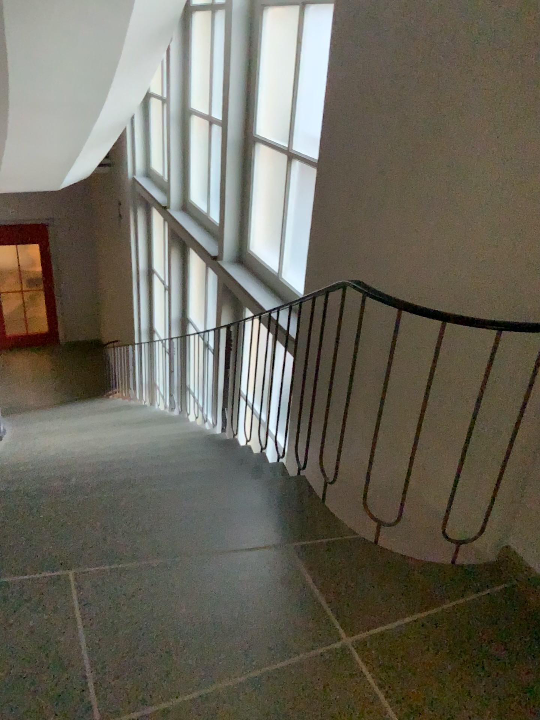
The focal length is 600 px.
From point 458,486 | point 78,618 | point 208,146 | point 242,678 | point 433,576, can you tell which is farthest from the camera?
point 208,146

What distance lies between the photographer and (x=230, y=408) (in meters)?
3.97

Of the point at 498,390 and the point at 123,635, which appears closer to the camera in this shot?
the point at 123,635

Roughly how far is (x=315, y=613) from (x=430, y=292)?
4.11 ft

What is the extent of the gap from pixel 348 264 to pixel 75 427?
2687 mm

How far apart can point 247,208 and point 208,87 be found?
0.94 metres

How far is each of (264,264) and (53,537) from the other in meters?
3.05

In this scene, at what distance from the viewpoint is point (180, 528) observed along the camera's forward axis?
216 centimetres

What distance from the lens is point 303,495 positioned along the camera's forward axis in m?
2.42

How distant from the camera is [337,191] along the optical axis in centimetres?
294

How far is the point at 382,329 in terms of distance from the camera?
8.86 ft

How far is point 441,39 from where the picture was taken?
212cm

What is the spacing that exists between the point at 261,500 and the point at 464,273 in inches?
45.0

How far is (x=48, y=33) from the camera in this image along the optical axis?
401 centimetres

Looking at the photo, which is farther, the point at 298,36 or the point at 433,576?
the point at 298,36

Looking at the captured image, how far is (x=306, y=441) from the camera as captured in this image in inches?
109

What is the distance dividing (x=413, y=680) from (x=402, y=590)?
0.32m

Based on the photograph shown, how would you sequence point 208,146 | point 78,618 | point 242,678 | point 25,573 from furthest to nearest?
point 208,146, point 25,573, point 78,618, point 242,678

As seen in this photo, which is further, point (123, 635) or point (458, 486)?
point (458, 486)

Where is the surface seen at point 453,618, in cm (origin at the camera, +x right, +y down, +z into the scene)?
(58, 83, 188)

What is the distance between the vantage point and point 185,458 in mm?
3082

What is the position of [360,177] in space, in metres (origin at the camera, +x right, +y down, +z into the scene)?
(0.41, -0.79, 2.73)

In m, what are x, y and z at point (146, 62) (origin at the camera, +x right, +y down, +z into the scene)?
(-0.93, -2.21, 4.58)
